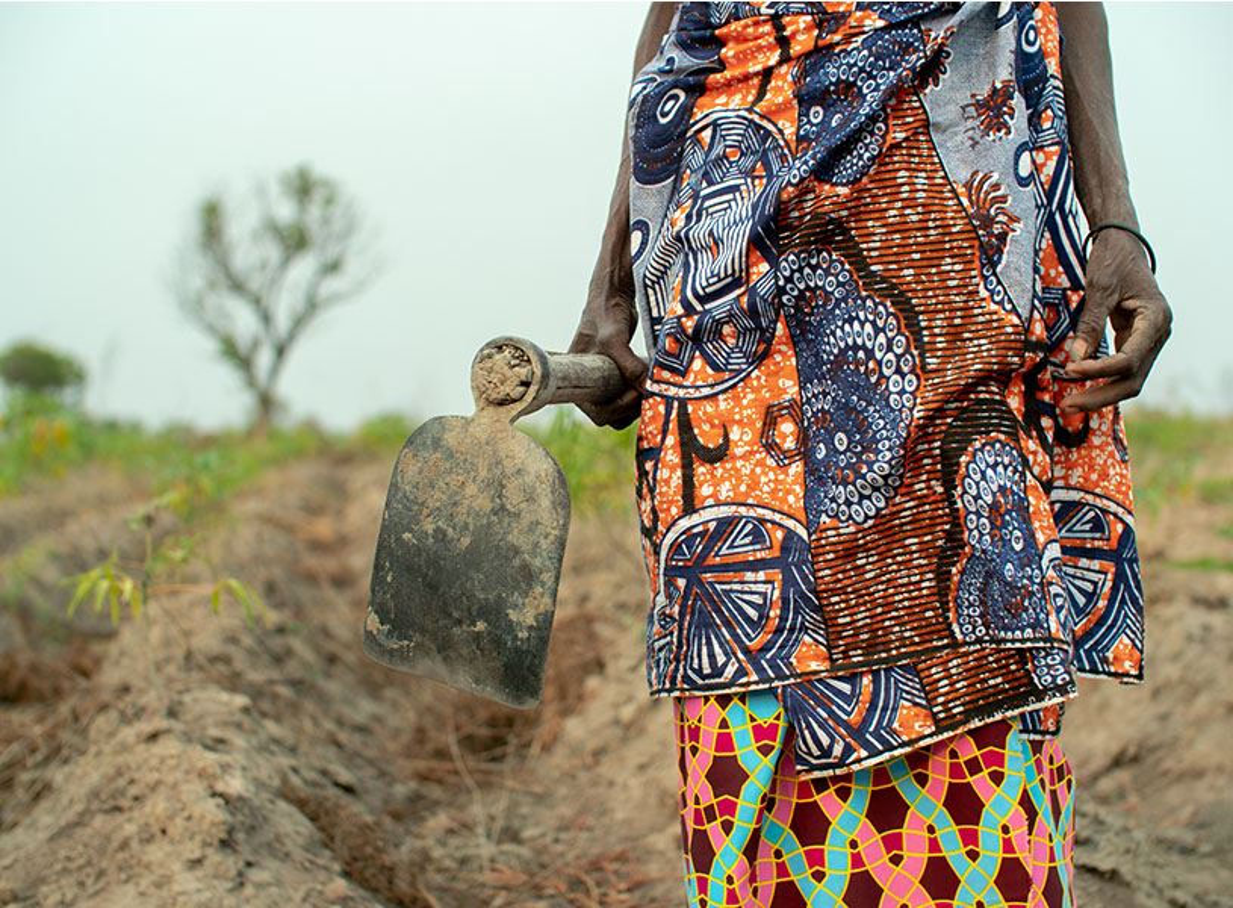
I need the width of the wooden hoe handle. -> 0.05 m
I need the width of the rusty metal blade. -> 0.16 m
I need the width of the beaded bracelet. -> 0.06 m
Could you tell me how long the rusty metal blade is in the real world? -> 0.24 m or so.
